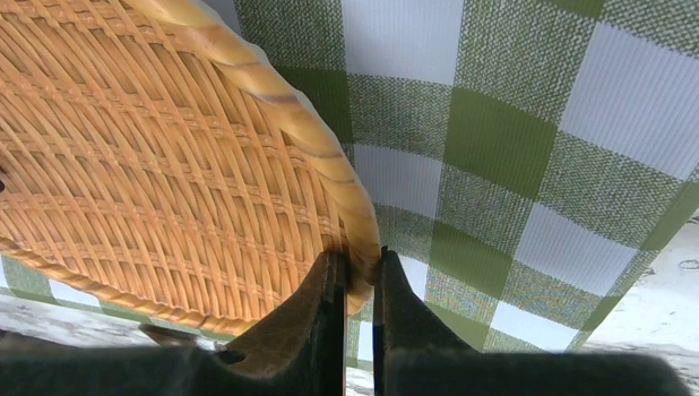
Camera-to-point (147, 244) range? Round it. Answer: Approximately 18 centimetres
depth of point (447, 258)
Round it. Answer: Approximately 16 centimetres
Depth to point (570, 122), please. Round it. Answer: Approximately 10 centimetres
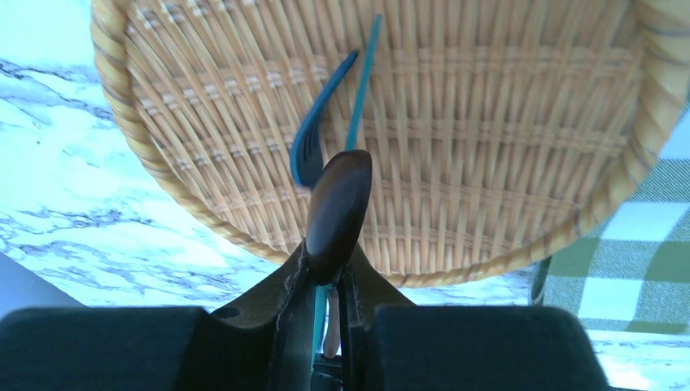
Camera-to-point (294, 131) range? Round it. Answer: Approximately 13 centimetres
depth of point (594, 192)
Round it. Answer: Approximately 12 centimetres
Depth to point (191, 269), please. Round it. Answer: Approximately 26 centimetres
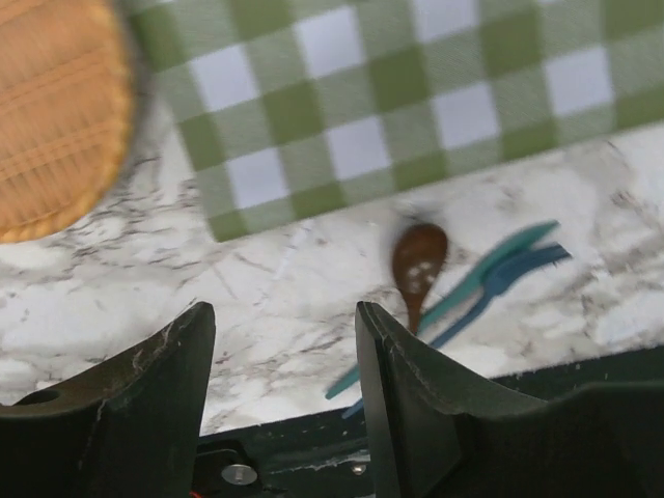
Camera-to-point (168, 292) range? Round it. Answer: Approximately 27 centimetres
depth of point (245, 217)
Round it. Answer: Approximately 22 centimetres
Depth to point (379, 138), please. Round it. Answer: Approximately 21 centimetres
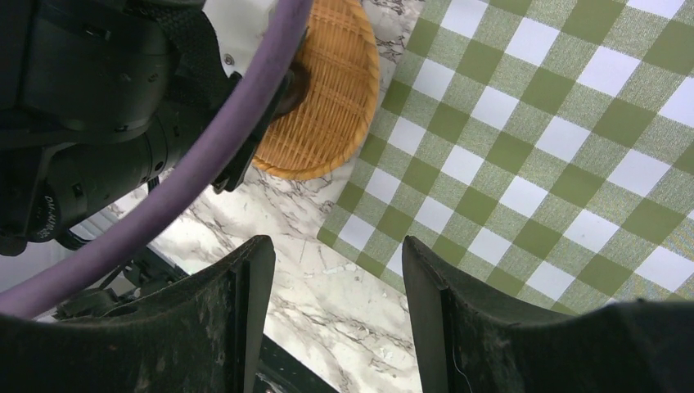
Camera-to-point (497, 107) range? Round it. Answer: Approximately 26 centimetres
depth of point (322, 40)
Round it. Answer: Approximately 29 centimetres
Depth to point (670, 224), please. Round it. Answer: Approximately 23 centimetres
